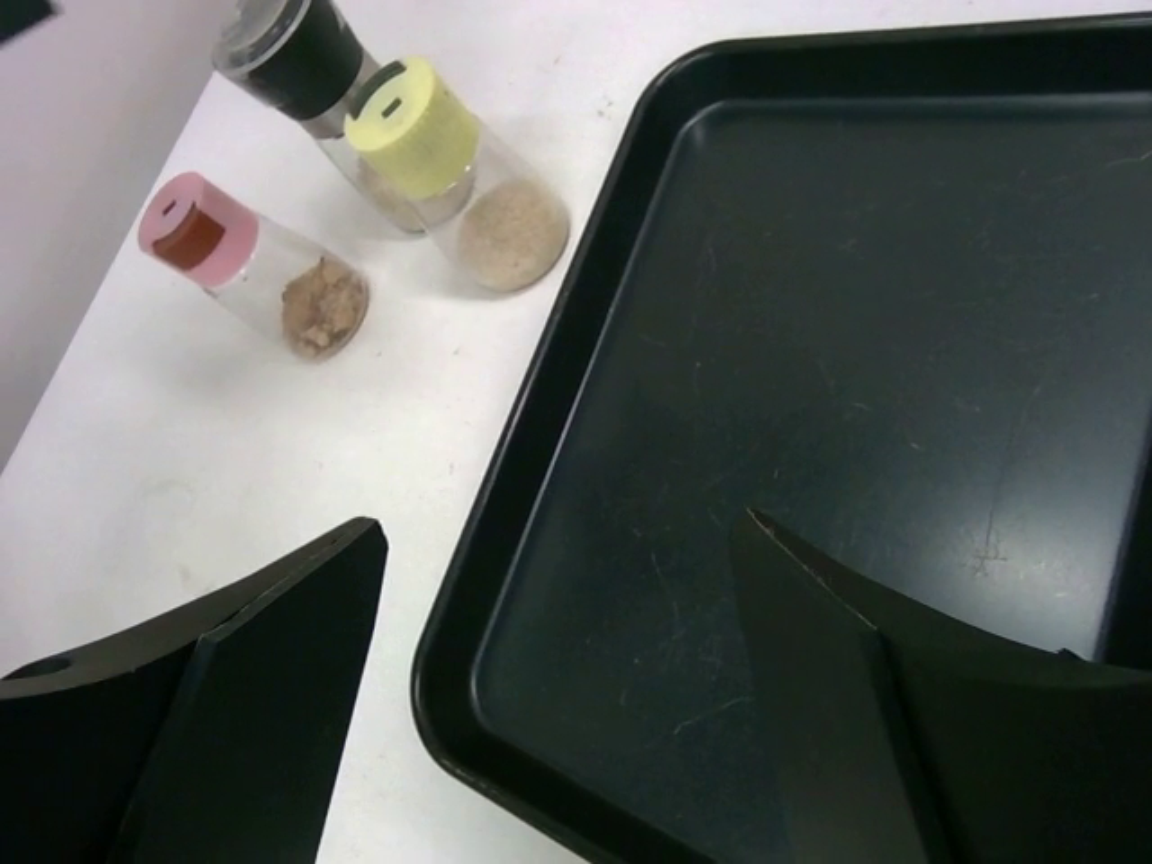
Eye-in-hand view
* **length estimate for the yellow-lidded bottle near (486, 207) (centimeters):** 11.7
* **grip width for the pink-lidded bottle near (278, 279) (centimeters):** 5.1
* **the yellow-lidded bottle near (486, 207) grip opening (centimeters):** 4.8
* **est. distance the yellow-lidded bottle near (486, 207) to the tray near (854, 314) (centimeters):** 16.5
